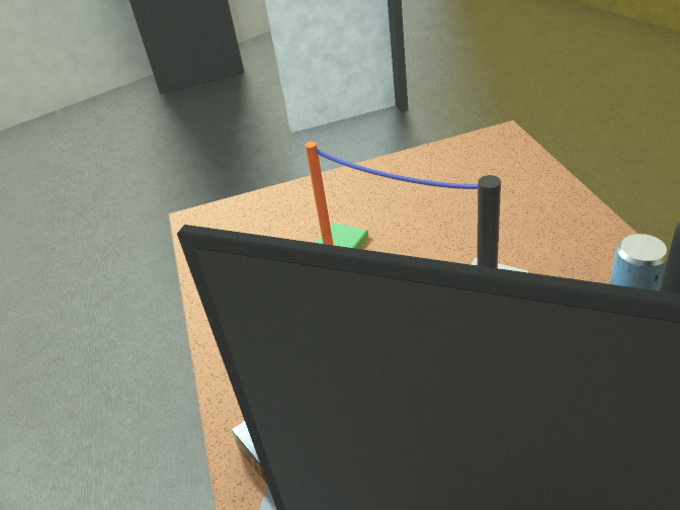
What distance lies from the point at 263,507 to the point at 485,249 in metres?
0.387

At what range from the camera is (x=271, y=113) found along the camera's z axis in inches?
114.88

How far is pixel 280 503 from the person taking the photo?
519mm

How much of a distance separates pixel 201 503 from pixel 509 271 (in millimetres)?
1399

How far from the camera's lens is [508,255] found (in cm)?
93.3

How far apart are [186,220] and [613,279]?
2.200ft

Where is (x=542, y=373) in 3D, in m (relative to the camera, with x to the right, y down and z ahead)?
(0.097, 0.057, 0.317)

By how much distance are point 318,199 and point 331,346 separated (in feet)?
1.811

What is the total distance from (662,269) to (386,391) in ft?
1.532

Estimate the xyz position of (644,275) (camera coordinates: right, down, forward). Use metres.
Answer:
(0.325, 0.022, 0.709)

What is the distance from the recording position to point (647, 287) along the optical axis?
2.361ft

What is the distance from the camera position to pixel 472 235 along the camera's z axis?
0.977 meters

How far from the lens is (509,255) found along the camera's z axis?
0.933m

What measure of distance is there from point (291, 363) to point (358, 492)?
0.132 metres

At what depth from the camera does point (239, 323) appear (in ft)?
1.240

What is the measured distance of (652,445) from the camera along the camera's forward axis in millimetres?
323

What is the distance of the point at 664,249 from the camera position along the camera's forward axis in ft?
2.330

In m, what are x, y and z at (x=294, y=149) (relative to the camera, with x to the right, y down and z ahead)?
(-0.182, -0.427, 2.661)
